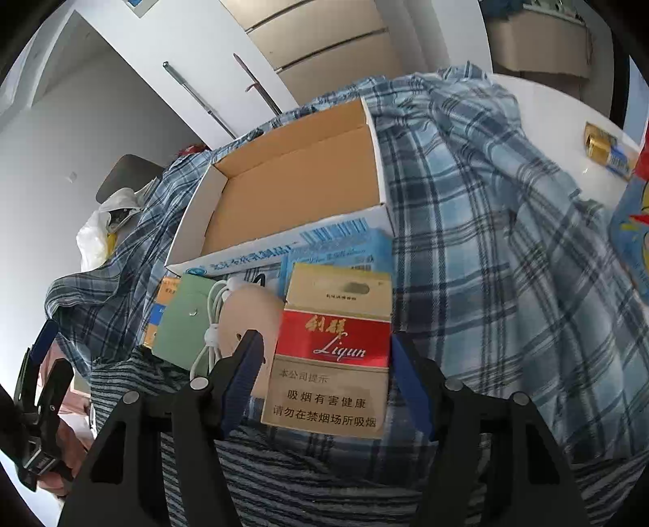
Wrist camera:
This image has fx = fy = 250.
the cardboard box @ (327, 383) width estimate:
52 mm
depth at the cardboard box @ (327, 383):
101 mm
